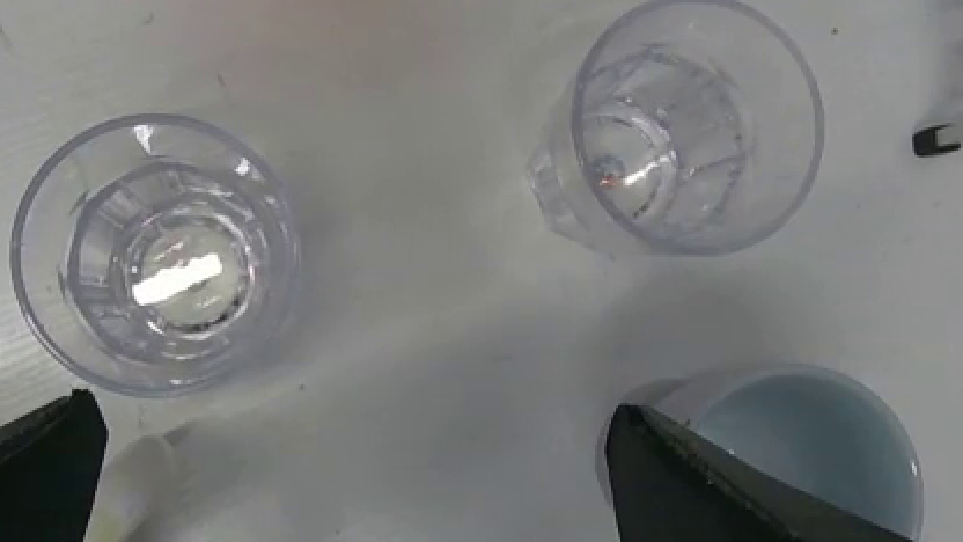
If the gripper moves right in the camera's view, relative to the white cup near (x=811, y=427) is it heading toward it or away from it?

toward it

Say the white cup is blown leftward. Does it drift toward the edge or the middle of the image?

the middle

